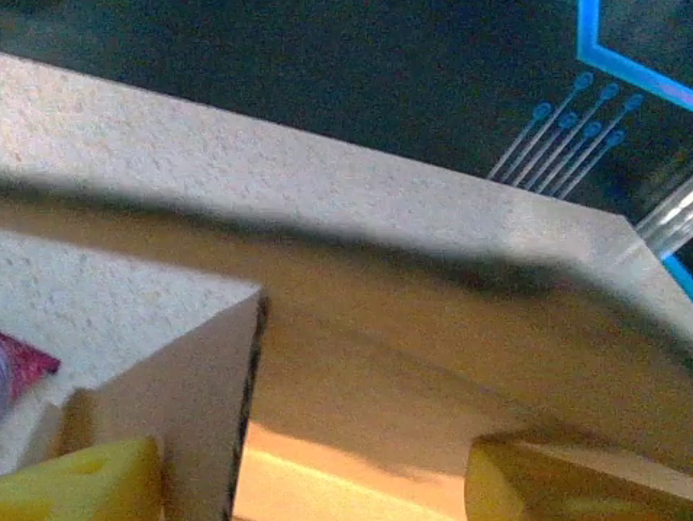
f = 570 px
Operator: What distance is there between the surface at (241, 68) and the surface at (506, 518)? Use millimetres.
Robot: Around 405 mm
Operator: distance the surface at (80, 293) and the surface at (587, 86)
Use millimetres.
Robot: Around 479 mm
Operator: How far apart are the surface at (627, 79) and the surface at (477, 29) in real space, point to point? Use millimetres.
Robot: Around 179 mm
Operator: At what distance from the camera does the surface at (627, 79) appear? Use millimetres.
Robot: Around 546 mm
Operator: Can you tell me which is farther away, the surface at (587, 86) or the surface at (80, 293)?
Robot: The surface at (587, 86)
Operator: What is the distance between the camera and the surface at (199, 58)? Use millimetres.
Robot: Around 410 mm
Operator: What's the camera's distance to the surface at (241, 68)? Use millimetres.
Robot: Around 426 mm
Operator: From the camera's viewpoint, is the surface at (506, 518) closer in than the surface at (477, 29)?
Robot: Yes
